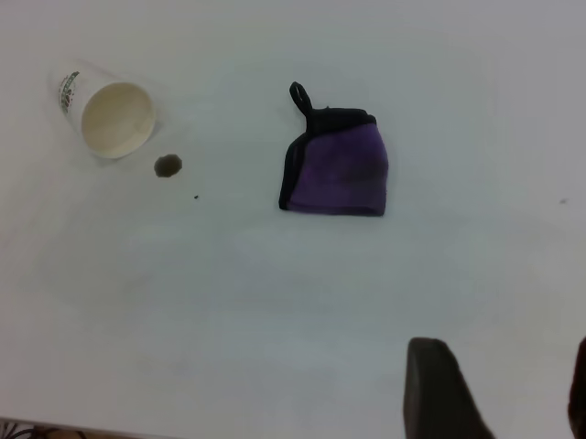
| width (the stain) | 1.2 inches |
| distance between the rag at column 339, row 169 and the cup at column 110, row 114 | 10.7 inches |
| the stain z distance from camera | 24.2 inches |
